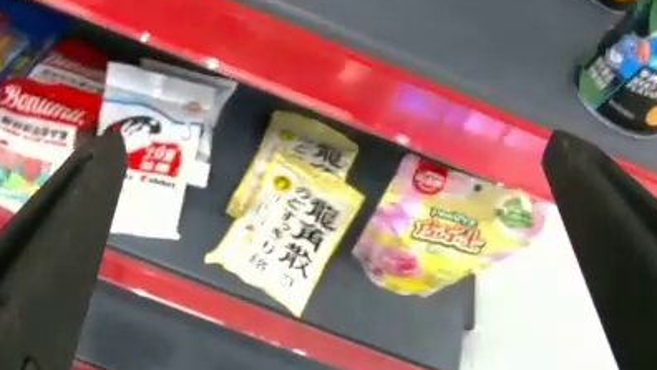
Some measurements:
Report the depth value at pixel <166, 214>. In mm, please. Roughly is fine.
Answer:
about 653 mm
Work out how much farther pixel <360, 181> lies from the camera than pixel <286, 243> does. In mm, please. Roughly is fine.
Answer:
about 104 mm
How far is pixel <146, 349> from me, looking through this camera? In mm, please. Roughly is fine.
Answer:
about 987 mm
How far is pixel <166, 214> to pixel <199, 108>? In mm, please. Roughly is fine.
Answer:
about 149 mm
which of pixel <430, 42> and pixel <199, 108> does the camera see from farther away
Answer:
pixel <199, 108>
